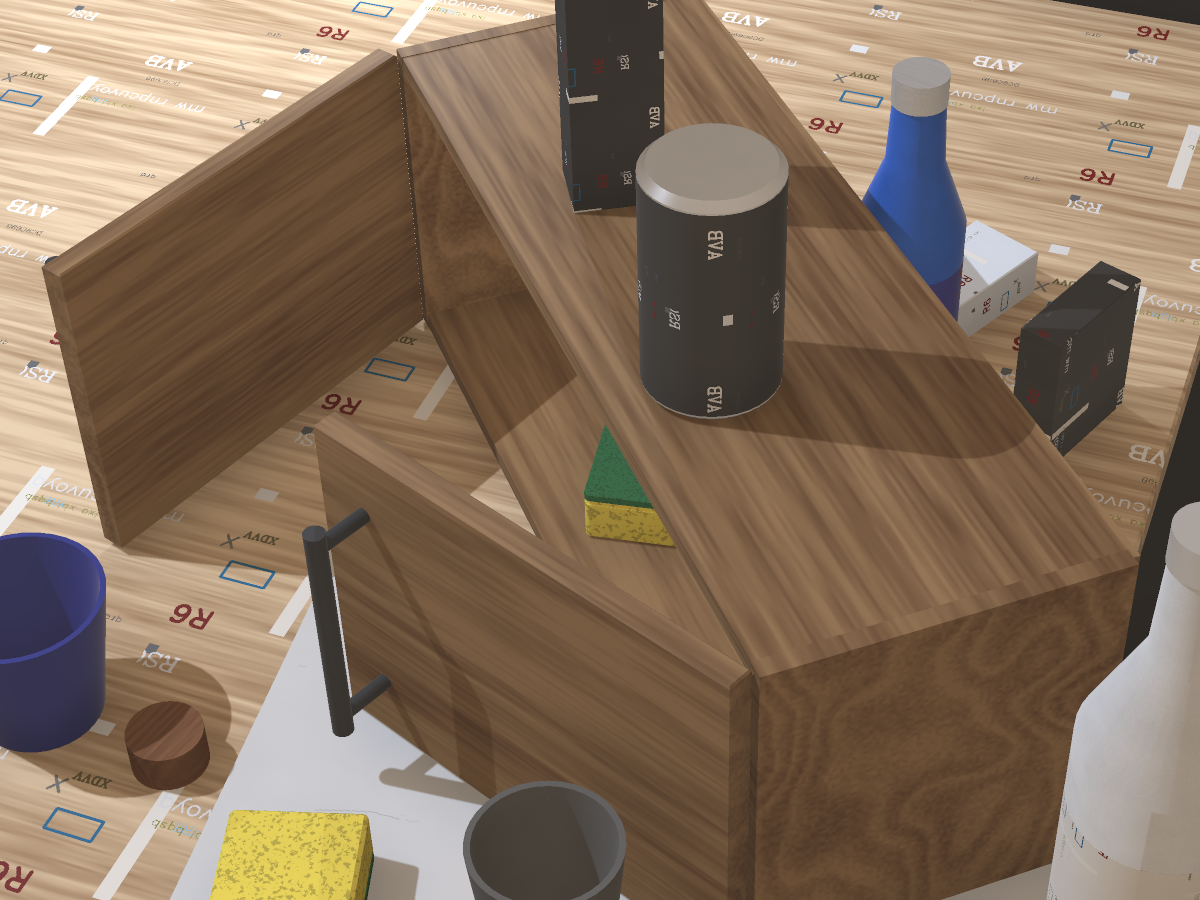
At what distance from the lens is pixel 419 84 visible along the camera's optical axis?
128.9cm

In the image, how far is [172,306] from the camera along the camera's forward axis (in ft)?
4.09

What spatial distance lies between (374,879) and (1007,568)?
34.3cm

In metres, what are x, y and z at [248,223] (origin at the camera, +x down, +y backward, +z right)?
(-0.122, -1.269, -0.189)

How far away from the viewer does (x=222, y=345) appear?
4.243 feet

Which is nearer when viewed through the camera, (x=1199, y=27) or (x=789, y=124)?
(x=789, y=124)

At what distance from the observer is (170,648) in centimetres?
124.4

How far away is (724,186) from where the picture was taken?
3.284ft

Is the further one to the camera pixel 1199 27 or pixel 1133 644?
pixel 1133 644

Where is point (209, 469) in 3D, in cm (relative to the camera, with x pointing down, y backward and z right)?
(1.1, -132.9, -22.0)

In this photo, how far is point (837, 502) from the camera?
1.03 meters

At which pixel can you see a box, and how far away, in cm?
[1078, 355], 128.7 cm

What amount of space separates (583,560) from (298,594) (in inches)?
6.09

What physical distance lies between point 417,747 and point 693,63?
405mm

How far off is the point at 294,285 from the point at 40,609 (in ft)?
0.77

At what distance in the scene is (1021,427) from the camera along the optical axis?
1.06 m

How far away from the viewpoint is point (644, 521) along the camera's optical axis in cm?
126.3

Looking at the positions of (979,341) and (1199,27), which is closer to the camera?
(979,341)
